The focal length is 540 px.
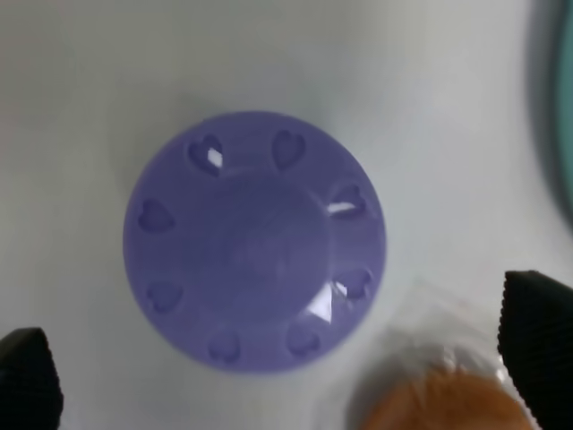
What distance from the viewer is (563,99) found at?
179 millimetres

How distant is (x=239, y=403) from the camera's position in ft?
0.64

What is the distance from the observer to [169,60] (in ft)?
0.60

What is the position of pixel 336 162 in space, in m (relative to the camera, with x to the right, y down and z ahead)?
(0.017, -0.019, 0.181)

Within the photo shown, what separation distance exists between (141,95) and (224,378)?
0.10m

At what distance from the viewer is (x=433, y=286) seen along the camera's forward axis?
18.9cm

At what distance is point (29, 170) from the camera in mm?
190

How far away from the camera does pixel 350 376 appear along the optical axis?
192 mm

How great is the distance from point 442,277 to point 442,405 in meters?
0.05

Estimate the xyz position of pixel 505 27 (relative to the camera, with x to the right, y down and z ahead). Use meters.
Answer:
(0.073, -0.063, 0.181)

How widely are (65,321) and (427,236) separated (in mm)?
132

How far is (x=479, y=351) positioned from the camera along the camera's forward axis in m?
0.19

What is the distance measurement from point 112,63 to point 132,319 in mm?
90

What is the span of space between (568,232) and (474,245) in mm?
33

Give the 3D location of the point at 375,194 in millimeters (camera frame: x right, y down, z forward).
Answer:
(31, -8, 183)

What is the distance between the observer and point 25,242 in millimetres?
192

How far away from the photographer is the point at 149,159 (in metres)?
0.19

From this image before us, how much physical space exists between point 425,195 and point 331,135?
0.126 feet
